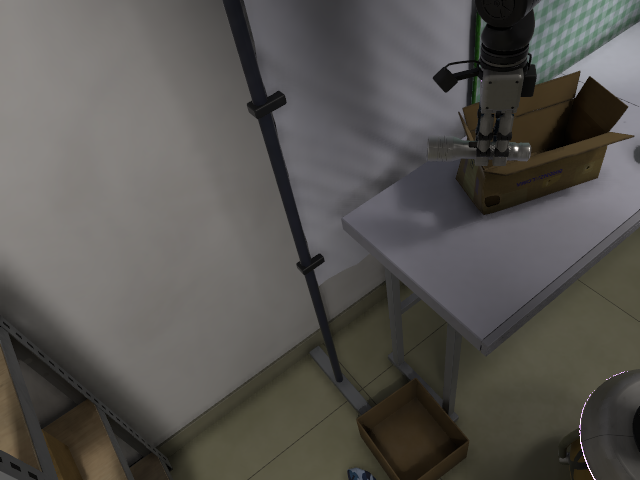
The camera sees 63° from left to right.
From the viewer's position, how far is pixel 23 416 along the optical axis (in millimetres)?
777

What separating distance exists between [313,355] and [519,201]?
89.9cm

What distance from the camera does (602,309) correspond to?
1.660 metres

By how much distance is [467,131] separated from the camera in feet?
3.155

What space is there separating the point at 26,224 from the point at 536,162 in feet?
2.926

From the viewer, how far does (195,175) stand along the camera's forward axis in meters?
1.045

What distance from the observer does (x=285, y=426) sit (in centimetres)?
157.3

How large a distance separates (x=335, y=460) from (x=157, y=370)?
57.4 centimetres

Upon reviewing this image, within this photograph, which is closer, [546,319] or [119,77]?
[119,77]

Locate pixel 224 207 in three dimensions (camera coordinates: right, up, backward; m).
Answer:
(-0.211, 0.072, -1.141)

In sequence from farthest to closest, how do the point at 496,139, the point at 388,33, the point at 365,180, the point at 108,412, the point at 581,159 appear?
the point at 108,412
the point at 365,180
the point at 581,159
the point at 388,33
the point at 496,139

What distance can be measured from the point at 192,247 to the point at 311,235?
0.881 feet

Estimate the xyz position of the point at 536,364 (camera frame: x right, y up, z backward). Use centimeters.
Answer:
(66.0, -38.0, -157.7)

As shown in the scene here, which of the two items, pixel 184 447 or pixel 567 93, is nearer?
pixel 567 93

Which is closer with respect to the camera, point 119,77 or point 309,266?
point 119,77

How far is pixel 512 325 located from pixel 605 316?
3.209ft

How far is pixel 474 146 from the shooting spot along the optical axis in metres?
0.845

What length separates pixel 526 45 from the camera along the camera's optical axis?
0.708 meters

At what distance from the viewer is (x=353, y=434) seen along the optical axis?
1.526 m

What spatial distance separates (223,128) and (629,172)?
81.8 cm

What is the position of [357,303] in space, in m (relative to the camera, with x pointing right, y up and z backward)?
(0.125, -0.212, -1.723)

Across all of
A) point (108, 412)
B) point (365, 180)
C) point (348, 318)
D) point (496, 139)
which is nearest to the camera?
point (496, 139)

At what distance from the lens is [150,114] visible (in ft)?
2.992
